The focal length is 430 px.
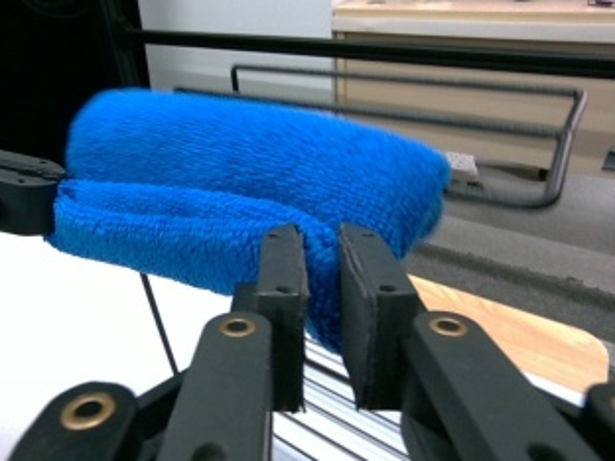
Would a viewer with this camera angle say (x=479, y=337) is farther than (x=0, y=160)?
No

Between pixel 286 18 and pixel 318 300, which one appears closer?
pixel 318 300

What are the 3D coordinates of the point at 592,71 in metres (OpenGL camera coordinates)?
(0.534, 0.299, -0.835)

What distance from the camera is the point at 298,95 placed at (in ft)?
5.097

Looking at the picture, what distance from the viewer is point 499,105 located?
1267mm

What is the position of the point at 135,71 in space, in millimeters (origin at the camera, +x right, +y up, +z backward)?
(-631, 581, -1523)

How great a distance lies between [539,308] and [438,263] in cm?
31.5

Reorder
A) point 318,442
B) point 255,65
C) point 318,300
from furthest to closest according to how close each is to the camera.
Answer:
point 255,65 → point 318,442 → point 318,300

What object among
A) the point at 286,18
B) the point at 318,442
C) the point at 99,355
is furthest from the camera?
the point at 286,18

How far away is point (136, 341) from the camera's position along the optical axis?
424 millimetres

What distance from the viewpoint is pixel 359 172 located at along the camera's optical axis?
11.9cm

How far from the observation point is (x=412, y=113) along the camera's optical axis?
140.6cm

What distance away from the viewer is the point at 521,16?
1103mm

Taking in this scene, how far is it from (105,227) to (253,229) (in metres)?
0.068

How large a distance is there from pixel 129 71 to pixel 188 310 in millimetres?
1343

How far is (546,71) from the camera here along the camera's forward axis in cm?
86.9

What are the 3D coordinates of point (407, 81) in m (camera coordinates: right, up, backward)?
(0.309, 0.466, -1.357)

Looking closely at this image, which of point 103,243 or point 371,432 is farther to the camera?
point 371,432

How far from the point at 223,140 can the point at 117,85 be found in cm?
160.5

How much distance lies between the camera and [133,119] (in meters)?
0.166

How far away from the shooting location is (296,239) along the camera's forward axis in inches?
3.96

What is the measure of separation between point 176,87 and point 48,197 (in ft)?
5.846

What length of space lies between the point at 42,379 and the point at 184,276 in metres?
0.346
